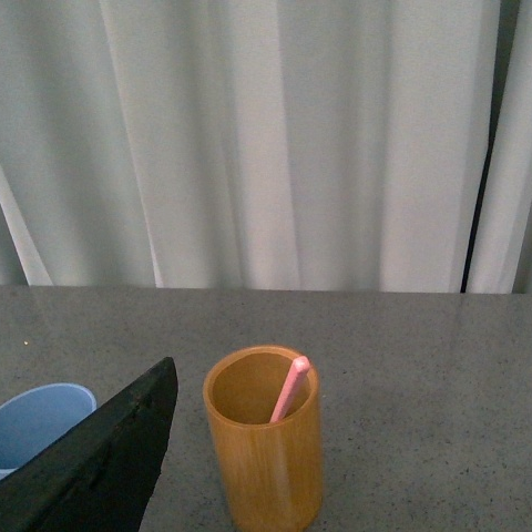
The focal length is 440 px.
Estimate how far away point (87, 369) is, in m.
0.506
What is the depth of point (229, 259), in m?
0.665
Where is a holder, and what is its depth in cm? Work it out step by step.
Pixel: (264, 467)
Endpoints: (212, 441), (320, 436)
Span in the image = √((320 - 212)² + (441 - 436)²) = 108 px
Physical span ≈ 7.3 cm
Depth = focal length · physical span / span in the image = 440 · 7.3 / 108 = 29.7 cm
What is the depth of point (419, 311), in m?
0.595
